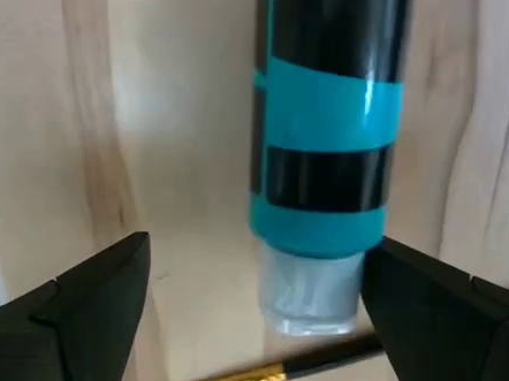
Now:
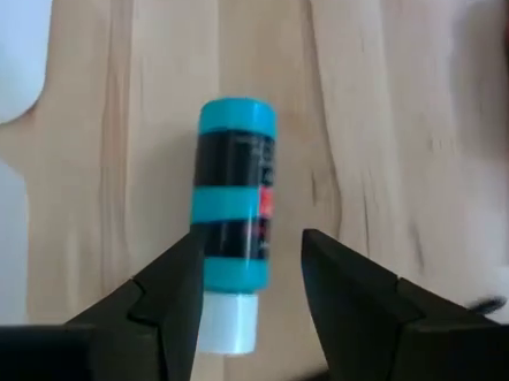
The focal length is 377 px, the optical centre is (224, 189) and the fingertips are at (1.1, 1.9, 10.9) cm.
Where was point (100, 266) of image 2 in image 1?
[84, 161]
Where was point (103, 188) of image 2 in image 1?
[70, 55]
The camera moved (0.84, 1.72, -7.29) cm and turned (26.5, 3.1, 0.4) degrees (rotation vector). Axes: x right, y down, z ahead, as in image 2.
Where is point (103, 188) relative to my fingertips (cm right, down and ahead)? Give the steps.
Same point in image 1: (70, 55)
Lens distortion: small
With the camera's turn undone = (70, 55) rotated by (-26.5, -3.1, -0.4) degrees = (54, 235)
Parallax in x = 54 - 103 = -49 px
Pixels from centre = 54 - 224 = -170 px
Depth = (focal length · move right - pixels from centre · move ahead) / parallax = (377 · 0.84 - (-170) · (-7.29)) / (-49) = (316.68 - 1239.3) / (-49) = -922.62 / (-49) = 18.8 cm
Right of the camera = (x - centre x) · depth / focal length = (103 - 224) · 18.8 / 377 = -6.0 cm
Down from the camera = (y - centre y) · depth / focal length = (188 - 189) · 18.8 / 377 = 0.0 cm
Offset = (right, down, depth) - fingertips = (-6.0, 0.0, 18.8) - (1.1, 1.9, 10.9) = (-7.1, -1.9, 7.9) cm
Between the fingers? no
